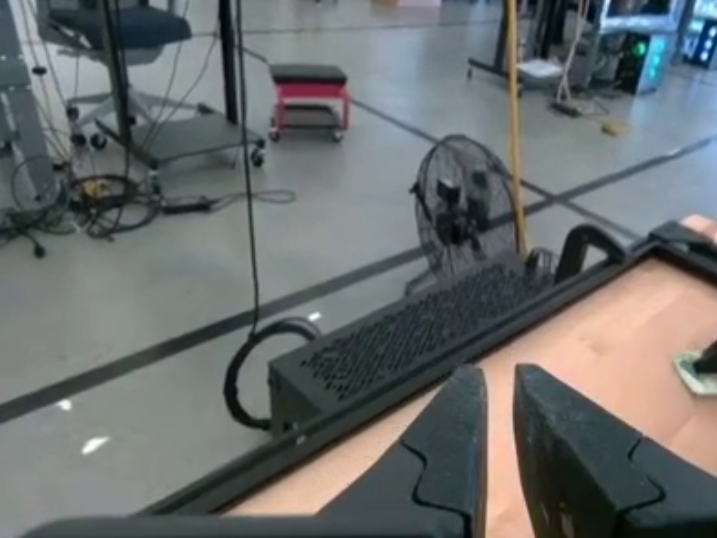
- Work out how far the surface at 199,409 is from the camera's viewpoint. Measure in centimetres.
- Somewhere near 162.9 centimetres.
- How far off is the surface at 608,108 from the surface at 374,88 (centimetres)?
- It comes to 180.4 centimetres.
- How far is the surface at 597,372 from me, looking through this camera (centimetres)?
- Estimated at 50.4 centimetres.
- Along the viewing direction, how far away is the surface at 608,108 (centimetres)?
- Around 436.2 centimetres.
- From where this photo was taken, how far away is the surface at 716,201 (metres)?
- Approximately 3.018 metres.
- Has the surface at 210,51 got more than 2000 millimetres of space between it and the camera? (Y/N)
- Y.
